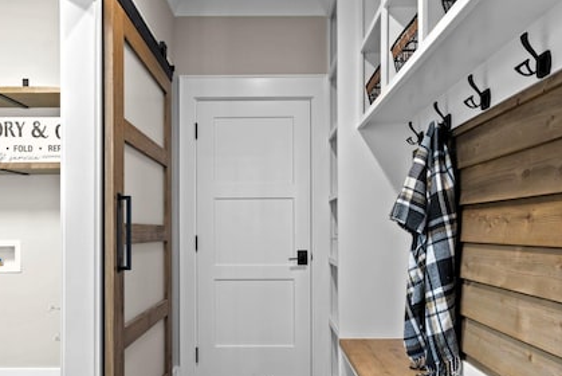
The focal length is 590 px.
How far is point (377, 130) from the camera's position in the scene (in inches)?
126

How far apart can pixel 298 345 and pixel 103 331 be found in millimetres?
2141

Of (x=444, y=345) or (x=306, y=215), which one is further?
(x=306, y=215)

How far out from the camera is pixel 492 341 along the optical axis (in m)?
1.83

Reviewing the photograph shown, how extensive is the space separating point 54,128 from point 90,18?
1379mm

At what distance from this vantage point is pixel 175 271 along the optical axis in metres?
3.97

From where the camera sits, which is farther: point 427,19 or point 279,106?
point 279,106

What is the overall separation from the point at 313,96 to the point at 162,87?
1184 millimetres

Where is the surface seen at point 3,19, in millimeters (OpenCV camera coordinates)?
(-1676, -1013, 3556)

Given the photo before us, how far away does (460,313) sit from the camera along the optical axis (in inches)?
84.3

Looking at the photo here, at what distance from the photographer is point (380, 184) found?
3212 mm

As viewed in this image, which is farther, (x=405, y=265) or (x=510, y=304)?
(x=405, y=265)

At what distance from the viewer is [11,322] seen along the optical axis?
3461 millimetres

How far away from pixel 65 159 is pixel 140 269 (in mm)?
754

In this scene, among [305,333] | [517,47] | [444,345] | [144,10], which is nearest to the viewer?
[517,47]

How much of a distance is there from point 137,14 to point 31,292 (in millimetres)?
1855

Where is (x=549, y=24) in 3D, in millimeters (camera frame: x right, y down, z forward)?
(647, -392, 1461)

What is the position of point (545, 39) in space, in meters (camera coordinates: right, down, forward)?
(0.65, -0.36, 1.49)

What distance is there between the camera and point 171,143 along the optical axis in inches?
146

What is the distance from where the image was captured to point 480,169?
1988 millimetres

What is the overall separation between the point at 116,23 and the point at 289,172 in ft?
6.68

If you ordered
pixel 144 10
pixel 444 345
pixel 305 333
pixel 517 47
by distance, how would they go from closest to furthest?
pixel 517 47
pixel 444 345
pixel 144 10
pixel 305 333

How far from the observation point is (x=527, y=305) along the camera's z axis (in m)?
1.61
